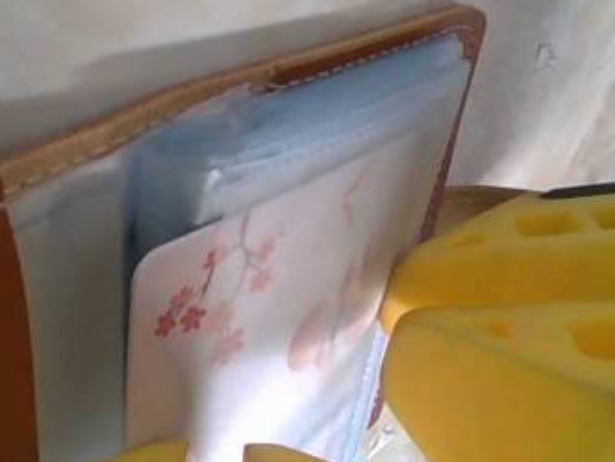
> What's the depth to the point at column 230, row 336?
It's 95 millimetres away.
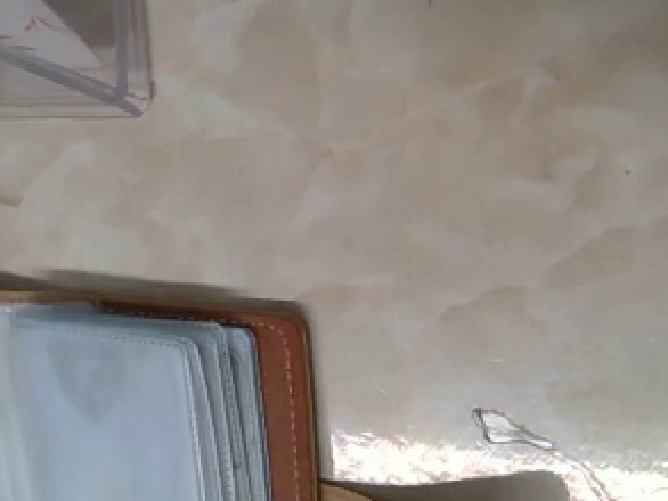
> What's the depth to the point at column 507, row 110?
It's 170 millimetres away.
